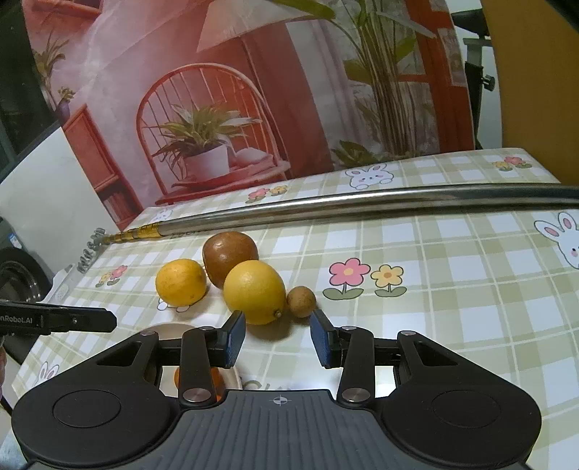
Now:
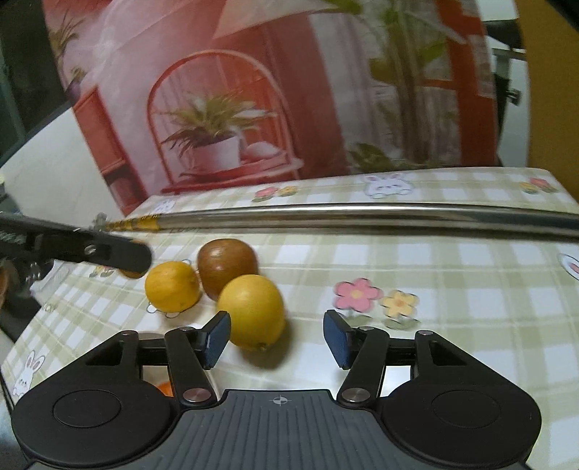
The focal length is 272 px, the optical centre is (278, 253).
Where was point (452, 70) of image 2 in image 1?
[425, 64]
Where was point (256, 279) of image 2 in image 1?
[257, 264]
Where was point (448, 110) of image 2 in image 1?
[424, 102]
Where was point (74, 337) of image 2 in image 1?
[87, 343]
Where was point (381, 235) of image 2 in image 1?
[367, 220]
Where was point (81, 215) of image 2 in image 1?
[77, 232]
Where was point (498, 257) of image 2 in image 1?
[476, 228]
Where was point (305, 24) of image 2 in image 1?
[283, 32]
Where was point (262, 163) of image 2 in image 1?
[251, 168]
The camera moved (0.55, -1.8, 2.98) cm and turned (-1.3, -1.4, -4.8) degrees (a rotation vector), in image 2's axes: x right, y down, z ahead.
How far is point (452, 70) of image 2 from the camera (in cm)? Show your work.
Match in image 1: (425, 64)
Lens distortion: too large to triangulate
Depth by eye ≈ 38.9 cm
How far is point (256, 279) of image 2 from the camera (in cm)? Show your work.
Match in image 1: (257, 264)
Lens distortion: small
Corrected for the turn = (257, 264) rotated by (1.3, 1.4, 4.8) degrees = (263, 256)
Shift in y = 256 - 279 = -23 px
Pixels from centre = 256 - 253 = 3 px
Depth = (focal length * move down - pixels from centre * move ahead) / shift = (272 * (-1.8) - 3 * 2.98) / (-23) = (-489.6 - 8.94) / (-23) = -498.54 / (-23) = 21.7 cm
